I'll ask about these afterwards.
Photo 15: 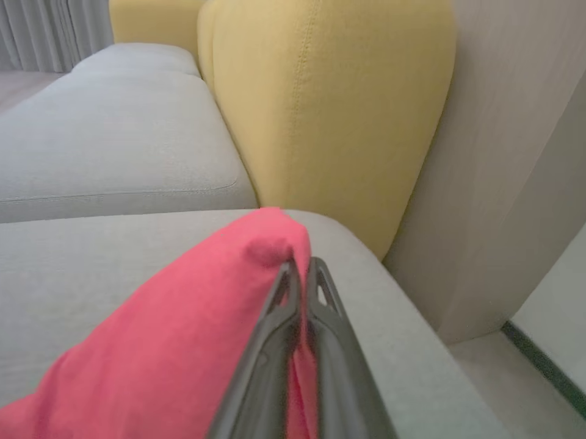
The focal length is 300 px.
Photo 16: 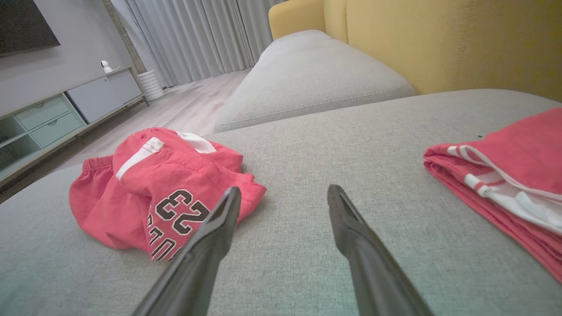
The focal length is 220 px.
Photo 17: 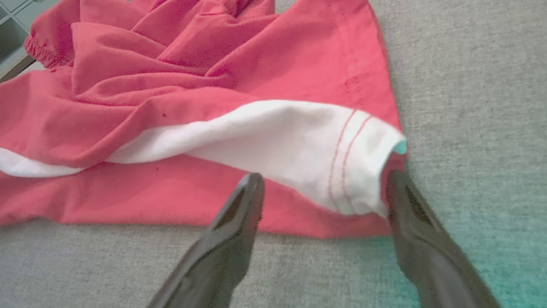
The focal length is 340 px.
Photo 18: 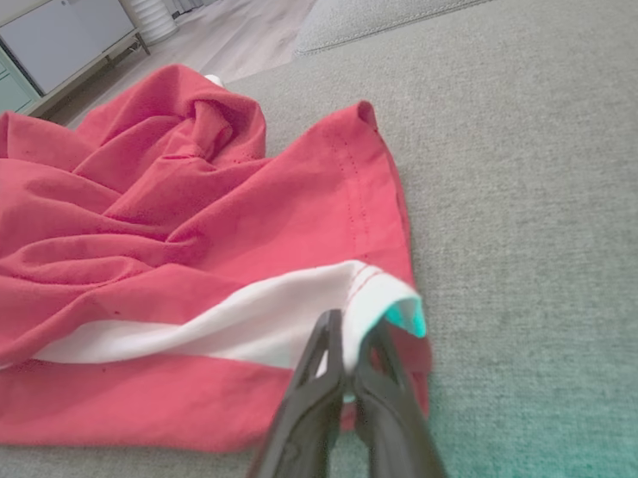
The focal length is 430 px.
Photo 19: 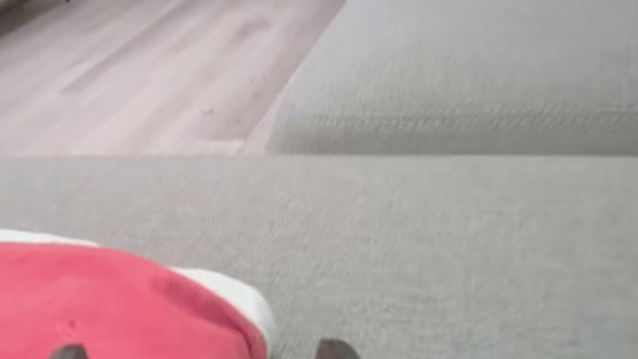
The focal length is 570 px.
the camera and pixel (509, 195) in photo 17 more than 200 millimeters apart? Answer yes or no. no
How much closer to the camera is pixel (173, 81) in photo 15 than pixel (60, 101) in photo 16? 552 millimeters
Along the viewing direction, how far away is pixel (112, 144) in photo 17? 164 millimeters
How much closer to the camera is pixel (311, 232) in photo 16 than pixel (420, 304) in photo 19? 32 millimeters
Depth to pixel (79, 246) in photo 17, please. 177 millimeters
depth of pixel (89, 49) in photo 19 2066 millimeters
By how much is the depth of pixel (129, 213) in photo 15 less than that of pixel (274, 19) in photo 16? 1847 millimeters
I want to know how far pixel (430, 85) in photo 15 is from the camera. 504 millimeters
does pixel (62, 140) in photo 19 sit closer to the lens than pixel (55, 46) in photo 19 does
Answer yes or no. yes
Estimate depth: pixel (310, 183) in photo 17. 103 millimeters
